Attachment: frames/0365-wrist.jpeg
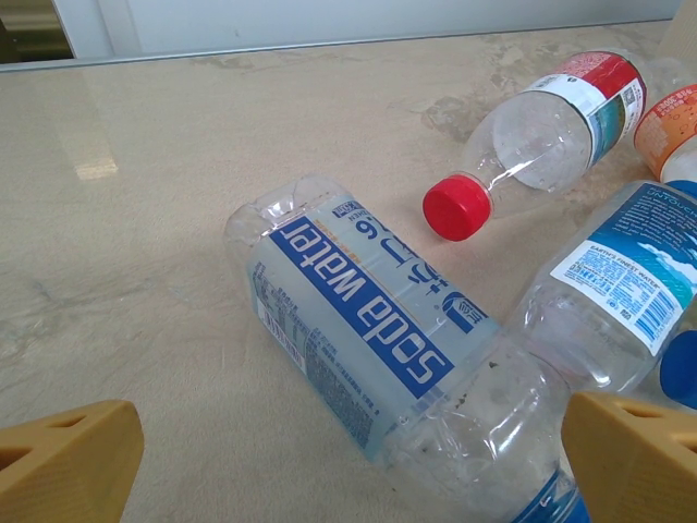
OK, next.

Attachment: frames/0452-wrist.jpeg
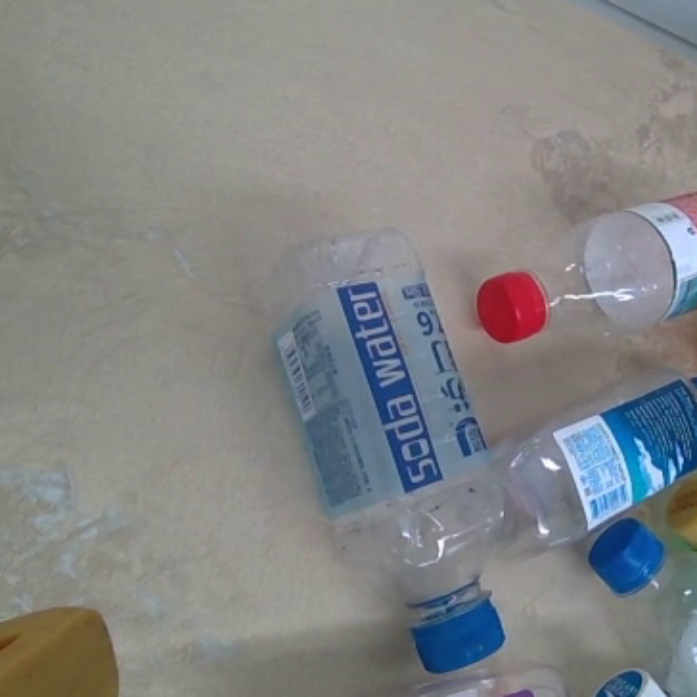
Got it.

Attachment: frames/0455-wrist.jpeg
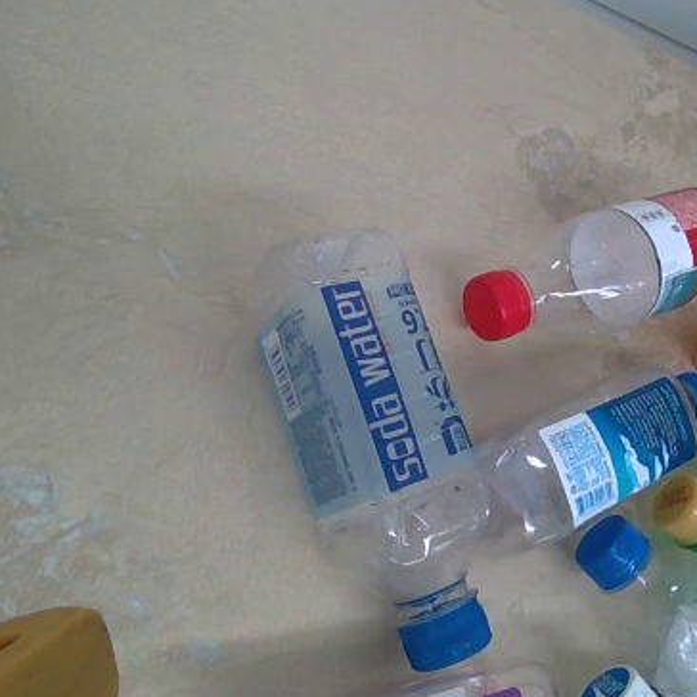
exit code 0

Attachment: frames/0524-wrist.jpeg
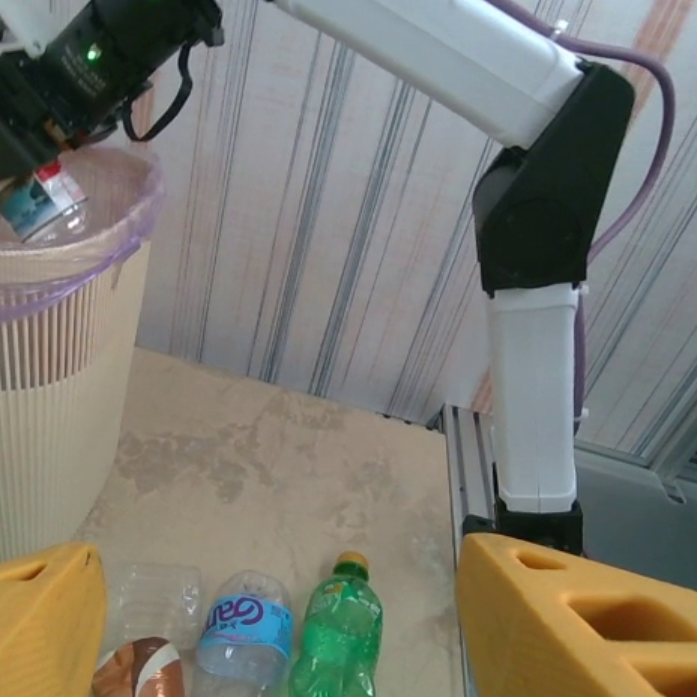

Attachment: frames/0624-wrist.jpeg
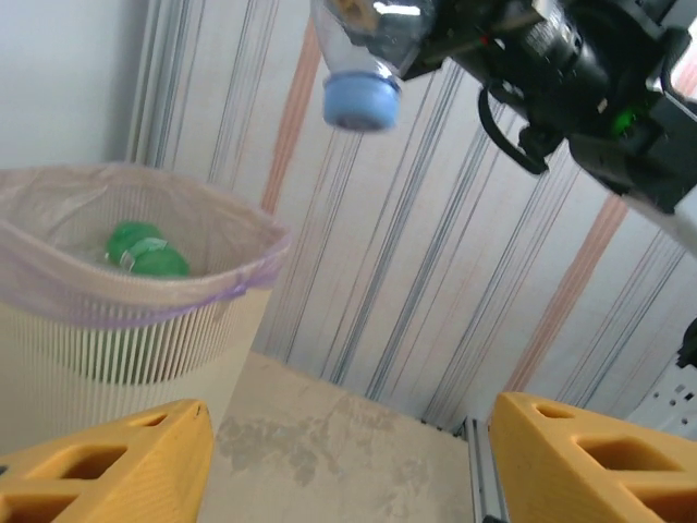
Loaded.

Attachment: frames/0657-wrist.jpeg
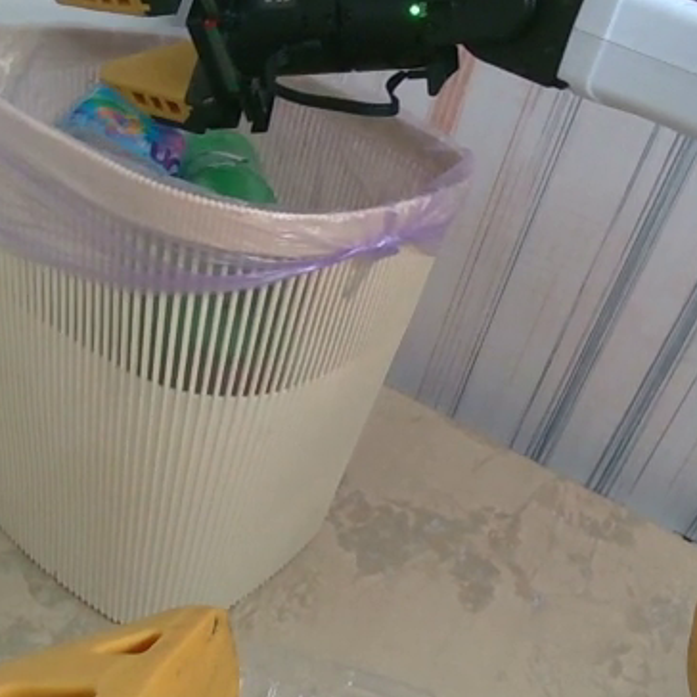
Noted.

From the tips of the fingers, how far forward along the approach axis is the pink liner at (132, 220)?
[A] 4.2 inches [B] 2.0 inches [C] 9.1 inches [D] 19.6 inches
[C]
